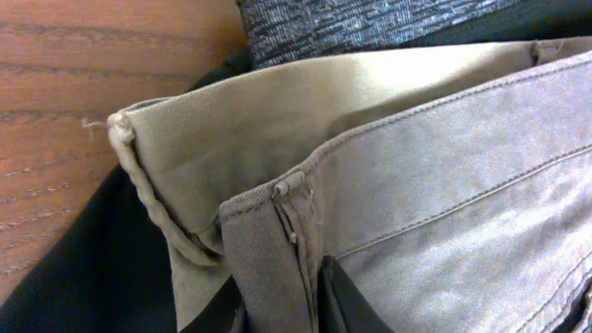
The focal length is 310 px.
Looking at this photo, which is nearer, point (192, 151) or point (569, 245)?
point (192, 151)

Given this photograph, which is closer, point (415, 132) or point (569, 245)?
point (415, 132)

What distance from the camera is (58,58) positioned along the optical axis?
9.7 centimetres

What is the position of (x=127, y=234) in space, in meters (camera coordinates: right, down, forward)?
(-0.053, 0.022, 0.097)

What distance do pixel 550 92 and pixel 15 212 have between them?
0.660 feet

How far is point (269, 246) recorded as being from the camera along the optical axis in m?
0.079

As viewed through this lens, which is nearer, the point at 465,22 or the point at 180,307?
the point at 180,307

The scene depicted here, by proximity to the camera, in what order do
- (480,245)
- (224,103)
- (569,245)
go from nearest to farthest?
(224,103)
(480,245)
(569,245)

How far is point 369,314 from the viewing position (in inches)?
2.52

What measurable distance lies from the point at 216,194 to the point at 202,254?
0.019 m

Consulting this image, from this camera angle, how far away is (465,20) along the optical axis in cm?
11.9

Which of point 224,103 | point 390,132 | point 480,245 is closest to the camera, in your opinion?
point 224,103

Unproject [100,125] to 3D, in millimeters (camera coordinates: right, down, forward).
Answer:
(-64, -14, 100)

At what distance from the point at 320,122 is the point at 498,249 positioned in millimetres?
104

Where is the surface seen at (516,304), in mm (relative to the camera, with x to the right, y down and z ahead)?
(104, 65, 148)

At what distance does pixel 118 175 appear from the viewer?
9.7 cm

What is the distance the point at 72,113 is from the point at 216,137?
1.95 inches

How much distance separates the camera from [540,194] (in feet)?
0.475

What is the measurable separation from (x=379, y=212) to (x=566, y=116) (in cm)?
10.2

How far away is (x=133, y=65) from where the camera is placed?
0.348 feet

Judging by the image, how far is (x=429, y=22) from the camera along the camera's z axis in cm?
11.4

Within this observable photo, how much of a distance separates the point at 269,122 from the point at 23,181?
2.99 inches

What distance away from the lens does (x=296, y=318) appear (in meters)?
0.079
